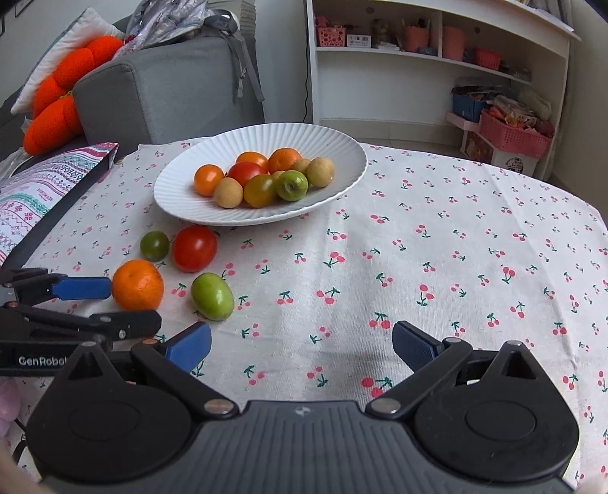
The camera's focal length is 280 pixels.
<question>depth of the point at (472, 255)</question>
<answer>approximately 8.3 in</answer>
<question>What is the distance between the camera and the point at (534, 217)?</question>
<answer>approximately 9.5 in</answer>
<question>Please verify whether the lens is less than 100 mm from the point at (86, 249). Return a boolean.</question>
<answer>false</answer>
